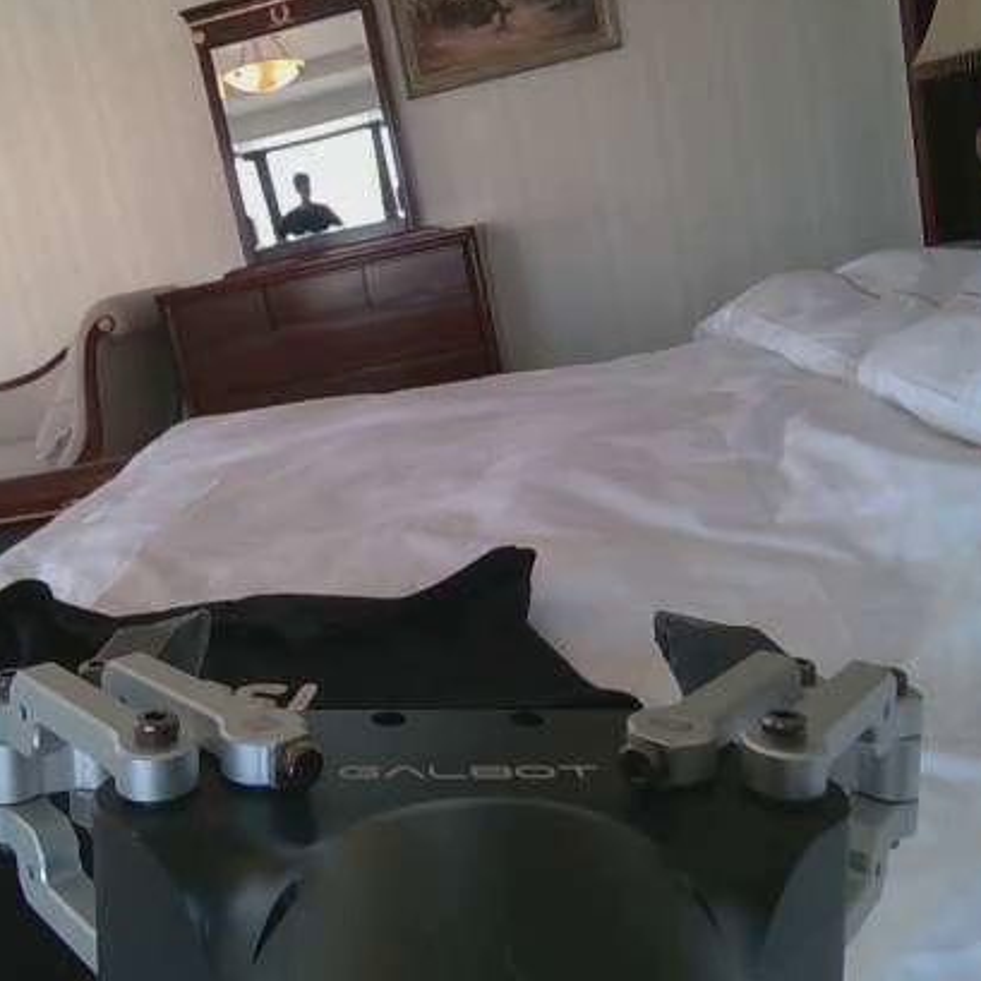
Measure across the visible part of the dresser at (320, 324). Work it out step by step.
True size ~ 113.5 cm
Edge pixels: (176, 350), (488, 296)
Size in the image = sqrt((488 - 176)**2 + (350 - 296)**2) = 317 px
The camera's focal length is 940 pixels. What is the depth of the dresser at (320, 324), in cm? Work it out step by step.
Depth = focal length * true size / size in the image = 940 * 113.5 / 317 = 336.6 cm
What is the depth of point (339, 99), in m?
3.568
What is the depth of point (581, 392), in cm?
141.7
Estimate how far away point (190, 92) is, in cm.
368.2
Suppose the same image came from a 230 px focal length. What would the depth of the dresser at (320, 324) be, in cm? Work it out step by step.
Depth = focal length * true size / size in the image = 230 * 113.5 / 317 = 82.4 cm
